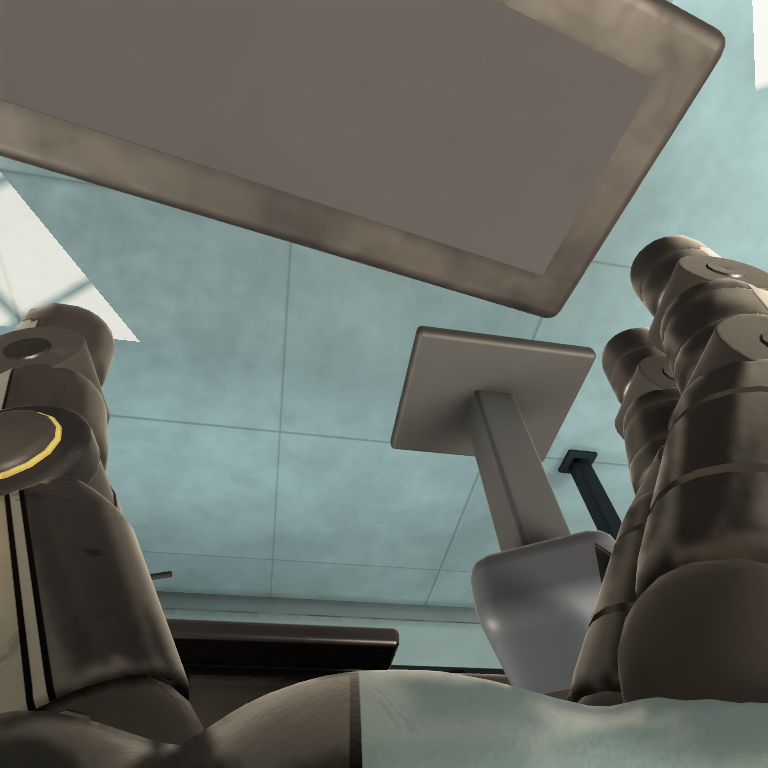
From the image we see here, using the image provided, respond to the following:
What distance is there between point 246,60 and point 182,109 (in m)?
0.036

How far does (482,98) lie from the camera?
0.225m

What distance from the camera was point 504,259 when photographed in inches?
10.82

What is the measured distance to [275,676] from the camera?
0.557m

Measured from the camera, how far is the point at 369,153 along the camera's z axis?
235 mm

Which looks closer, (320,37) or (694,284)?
(694,284)

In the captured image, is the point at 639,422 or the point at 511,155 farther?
the point at 511,155

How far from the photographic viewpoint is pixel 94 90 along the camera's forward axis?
8.22 inches

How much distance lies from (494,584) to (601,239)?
19.8cm

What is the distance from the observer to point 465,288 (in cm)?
28.8

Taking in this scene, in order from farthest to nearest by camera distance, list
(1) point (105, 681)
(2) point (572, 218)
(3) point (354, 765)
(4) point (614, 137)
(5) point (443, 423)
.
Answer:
(5) point (443, 423)
(2) point (572, 218)
(4) point (614, 137)
(1) point (105, 681)
(3) point (354, 765)

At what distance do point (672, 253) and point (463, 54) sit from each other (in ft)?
0.470

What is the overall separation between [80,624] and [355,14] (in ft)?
0.763

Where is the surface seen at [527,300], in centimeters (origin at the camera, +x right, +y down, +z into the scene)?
(8.8, -5.1, 29.6)

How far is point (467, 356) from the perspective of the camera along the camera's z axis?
1.099ft

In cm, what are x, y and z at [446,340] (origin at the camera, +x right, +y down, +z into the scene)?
(4.2, -2.9, 32.7)

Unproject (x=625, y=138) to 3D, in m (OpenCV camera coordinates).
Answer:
(0.122, -0.124, 0.244)

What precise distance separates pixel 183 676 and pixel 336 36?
0.233 m

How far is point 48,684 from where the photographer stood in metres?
0.058

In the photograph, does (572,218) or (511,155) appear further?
(572,218)

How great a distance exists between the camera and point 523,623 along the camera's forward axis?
20.1 centimetres

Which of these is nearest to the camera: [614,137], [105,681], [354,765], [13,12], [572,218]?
[354,765]
